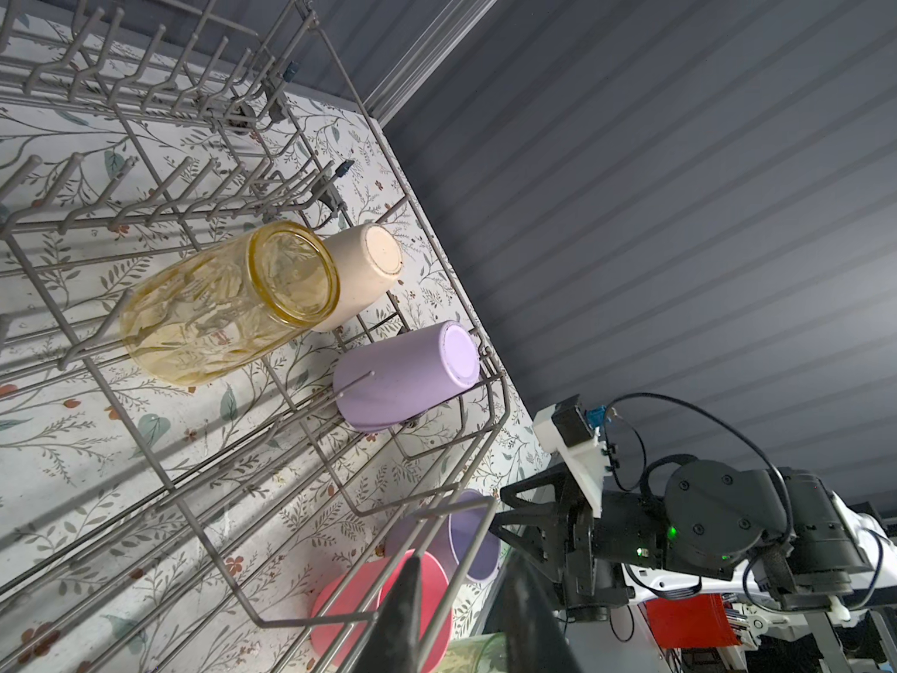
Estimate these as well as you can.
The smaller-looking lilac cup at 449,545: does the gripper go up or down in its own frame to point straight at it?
down
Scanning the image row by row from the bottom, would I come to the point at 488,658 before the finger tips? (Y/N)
Y
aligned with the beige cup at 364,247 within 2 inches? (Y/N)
N
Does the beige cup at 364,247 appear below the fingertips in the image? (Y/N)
N
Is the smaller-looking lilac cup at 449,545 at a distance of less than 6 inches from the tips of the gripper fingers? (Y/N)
N
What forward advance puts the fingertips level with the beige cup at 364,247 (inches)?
11.1
